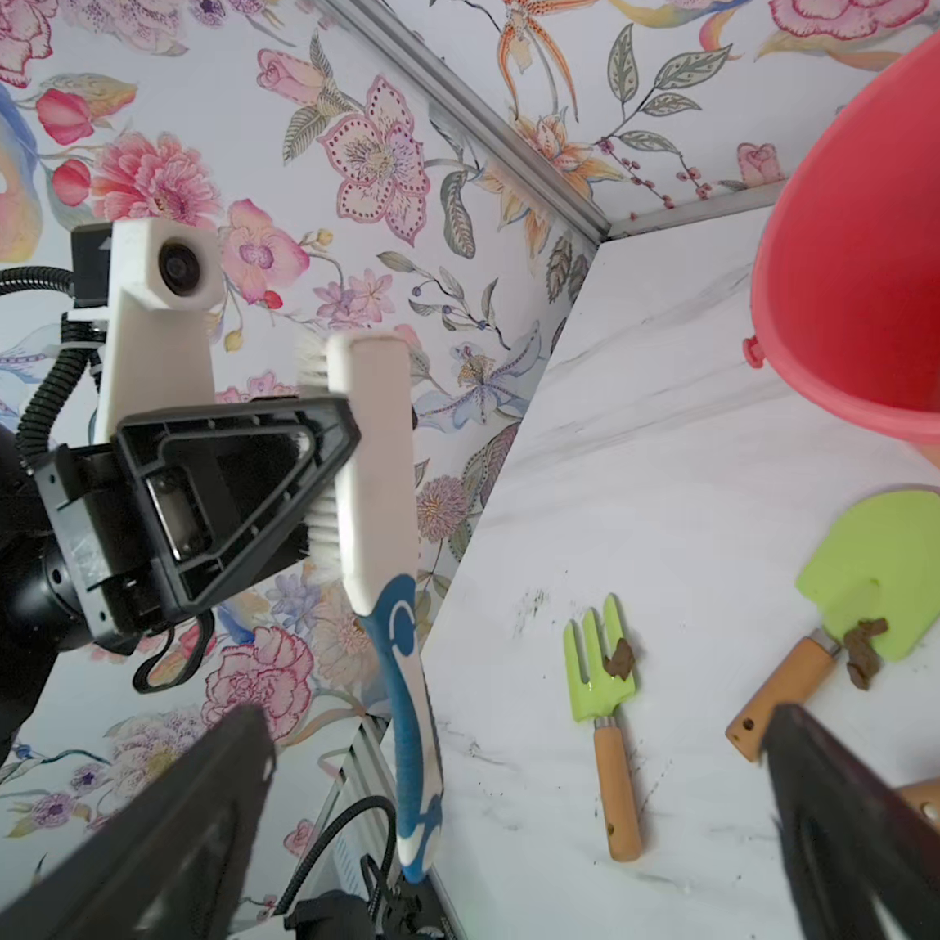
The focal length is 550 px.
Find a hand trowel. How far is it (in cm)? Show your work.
Position in the image: (886, 563)
Opposite edges: (750, 761), (939, 495)
Size in the image = √((939 - 750)² + (761 - 495)²) = 326 px
Actual size ≈ 19.2 cm
Depth = focal length × actual size / size in the image = 550 × 19.2 / 326 = 32.4 cm
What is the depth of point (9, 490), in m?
0.21
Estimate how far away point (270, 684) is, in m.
0.70
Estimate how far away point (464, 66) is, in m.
0.65
